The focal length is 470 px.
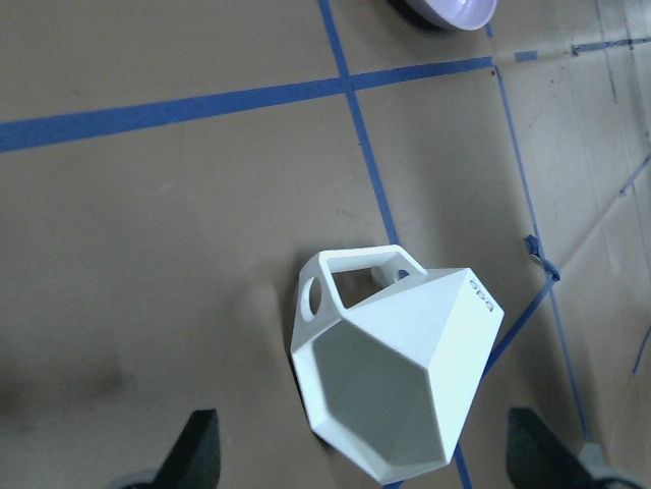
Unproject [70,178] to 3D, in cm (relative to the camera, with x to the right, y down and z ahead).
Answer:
(-9.4, -2.3, 17.0)

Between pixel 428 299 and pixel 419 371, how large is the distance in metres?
0.05

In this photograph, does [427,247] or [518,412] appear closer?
[518,412]

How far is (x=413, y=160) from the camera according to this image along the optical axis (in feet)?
1.10

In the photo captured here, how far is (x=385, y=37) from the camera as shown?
0.33 metres

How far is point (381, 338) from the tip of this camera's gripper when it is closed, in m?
0.04

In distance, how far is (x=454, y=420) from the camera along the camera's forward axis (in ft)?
0.65

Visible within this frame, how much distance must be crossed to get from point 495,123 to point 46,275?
1.329ft

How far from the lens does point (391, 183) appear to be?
0.31 m

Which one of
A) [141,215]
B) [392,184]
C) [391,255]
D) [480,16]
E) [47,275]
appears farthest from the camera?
[480,16]

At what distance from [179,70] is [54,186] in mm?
76

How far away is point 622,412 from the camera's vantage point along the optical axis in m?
0.66

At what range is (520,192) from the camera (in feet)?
1.56

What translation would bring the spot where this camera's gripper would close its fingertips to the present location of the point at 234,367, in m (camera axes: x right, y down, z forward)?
(-0.054, -0.003, 0.050)

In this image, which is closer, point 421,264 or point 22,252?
point 22,252

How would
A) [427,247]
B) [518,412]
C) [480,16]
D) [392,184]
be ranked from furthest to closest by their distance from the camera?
1. [480,16]
2. [427,247]
3. [392,184]
4. [518,412]

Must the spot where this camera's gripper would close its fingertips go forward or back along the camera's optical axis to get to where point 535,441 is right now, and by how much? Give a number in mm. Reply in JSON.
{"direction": "back", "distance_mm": 36}

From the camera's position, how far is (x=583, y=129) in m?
0.67

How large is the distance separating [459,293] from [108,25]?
0.20 m

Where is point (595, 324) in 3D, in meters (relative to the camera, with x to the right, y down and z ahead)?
(0.345, 0.105, 0.610)

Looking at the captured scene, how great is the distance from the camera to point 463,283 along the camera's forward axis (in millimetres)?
253

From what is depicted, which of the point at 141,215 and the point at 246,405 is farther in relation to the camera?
the point at 246,405

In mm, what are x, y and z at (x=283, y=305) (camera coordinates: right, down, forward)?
(-23, 31, 234)

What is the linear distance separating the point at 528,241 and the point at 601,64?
1.693ft

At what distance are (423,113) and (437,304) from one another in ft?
0.59

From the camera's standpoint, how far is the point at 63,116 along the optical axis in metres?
0.17

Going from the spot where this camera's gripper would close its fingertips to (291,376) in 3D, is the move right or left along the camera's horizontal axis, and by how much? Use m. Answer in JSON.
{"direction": "left", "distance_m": 0.031}
